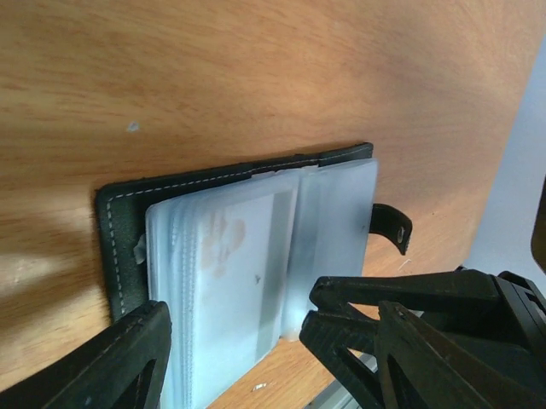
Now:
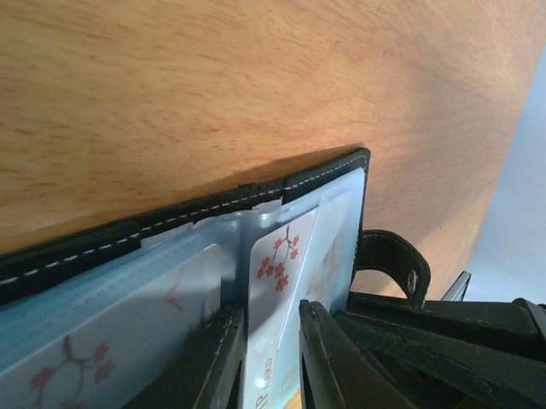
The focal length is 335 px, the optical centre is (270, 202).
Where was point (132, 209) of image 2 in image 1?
[230, 155]
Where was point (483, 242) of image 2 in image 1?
[480, 239]
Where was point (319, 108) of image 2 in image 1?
[332, 106]
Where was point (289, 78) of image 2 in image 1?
[314, 86]
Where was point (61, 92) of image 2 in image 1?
[210, 91]
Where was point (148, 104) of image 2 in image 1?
[242, 99]
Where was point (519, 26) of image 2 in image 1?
[501, 45]
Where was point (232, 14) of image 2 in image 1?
[285, 51]
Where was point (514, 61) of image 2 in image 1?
[499, 74]
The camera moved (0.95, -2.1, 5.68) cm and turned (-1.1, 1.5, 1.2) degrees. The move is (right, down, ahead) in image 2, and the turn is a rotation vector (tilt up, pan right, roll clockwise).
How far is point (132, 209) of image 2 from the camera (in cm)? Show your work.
In image 1: (230, 155)
Lens distortion: small
Without the rotation = (230, 155) rotated by (1.1, -1.5, -1.2) degrees = (220, 149)
Disparity in x = 220 - 132 = 88 px
Pixels from centre = 220 - 270 = -50 px
Depth = (focal length * move right - pixels from centre * move ahead) / disparity = (335 * 0.95 - (-50) * 5.68) / 88 = (318.25 - (-284)) / 88 = 602.25 / 88 = 6.8 cm
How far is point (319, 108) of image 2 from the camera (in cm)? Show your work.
In image 1: (332, 106)
Lens distortion: small
Without the rotation = (332, 106) rotated by (1.1, -1.5, -1.2) degrees = (321, 98)
Disparity in y = 98 - 108 = -10 px
Pixels from centre = 98 - 202 = -104 px
Depth = (focal length * move down - pixels from centre * move ahead) / disparity = (335 * (-2.1) - (-104) * 5.68) / (-10) = (-703.5 - (-590.72)) / (-10) = -112.78 / (-10) = 11.3 cm
